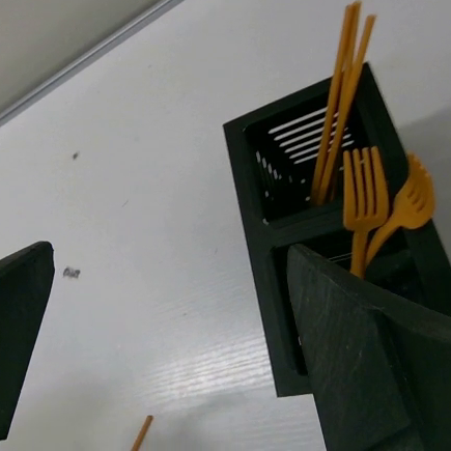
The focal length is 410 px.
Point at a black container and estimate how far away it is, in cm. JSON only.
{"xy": [273, 140], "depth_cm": 31.3}
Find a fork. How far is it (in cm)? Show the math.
Pixel: (365, 186)
Edge pixels: (343, 212), (388, 212)
Size in pixels = 388 - 343 = 45 px
Real size ≈ 2.3 cm
Distance = focal length × real size / size in pixels = 410 × 2.3 / 45 = 21.0 cm
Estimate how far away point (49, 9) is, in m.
0.585
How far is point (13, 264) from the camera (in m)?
0.116
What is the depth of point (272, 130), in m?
0.302
